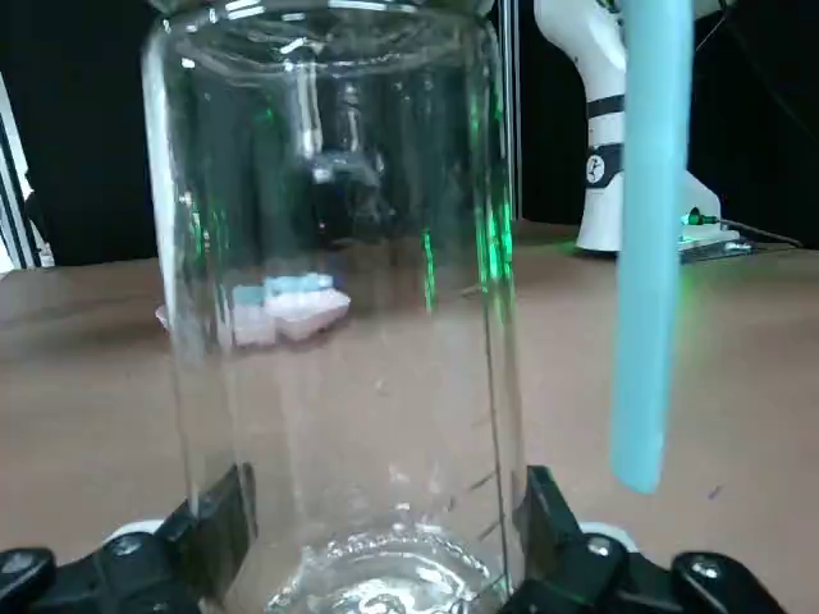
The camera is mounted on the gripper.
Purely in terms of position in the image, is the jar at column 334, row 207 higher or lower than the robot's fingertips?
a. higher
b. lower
a
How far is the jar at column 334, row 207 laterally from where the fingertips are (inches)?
0.2in to the left
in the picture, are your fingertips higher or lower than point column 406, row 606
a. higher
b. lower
a
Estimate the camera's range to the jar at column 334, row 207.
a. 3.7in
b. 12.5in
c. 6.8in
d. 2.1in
a
